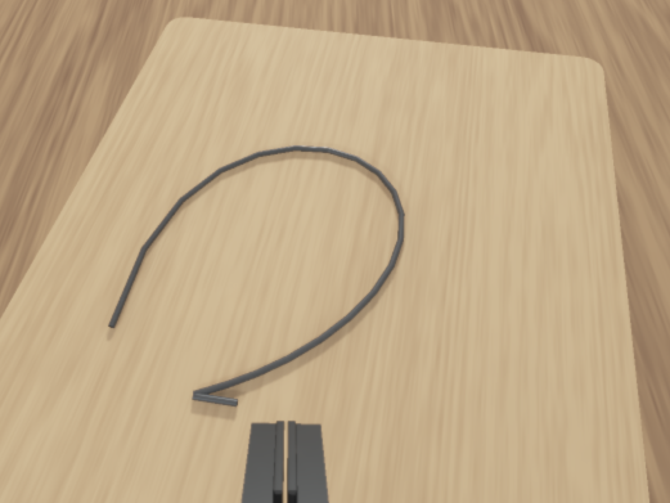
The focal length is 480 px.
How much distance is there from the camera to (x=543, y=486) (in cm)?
20.6

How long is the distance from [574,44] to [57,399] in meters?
0.379

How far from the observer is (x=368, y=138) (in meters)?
0.298

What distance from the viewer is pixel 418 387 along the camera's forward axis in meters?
0.223

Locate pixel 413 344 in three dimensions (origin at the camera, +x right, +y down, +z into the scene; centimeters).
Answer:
(3.6, 4.4, 23.3)

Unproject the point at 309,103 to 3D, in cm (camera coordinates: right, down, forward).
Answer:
(-1.8, -9.5, 31.2)

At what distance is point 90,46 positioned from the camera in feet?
1.107

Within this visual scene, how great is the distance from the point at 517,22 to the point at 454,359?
25.5cm

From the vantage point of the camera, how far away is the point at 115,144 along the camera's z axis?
29.0cm

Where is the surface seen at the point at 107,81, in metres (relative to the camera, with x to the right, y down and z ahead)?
(-0.158, -0.117, 0.319)

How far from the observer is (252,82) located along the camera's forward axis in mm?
321

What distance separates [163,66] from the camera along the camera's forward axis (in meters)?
0.328

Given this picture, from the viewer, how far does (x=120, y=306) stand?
23.2 cm

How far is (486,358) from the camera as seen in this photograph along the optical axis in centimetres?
23.2
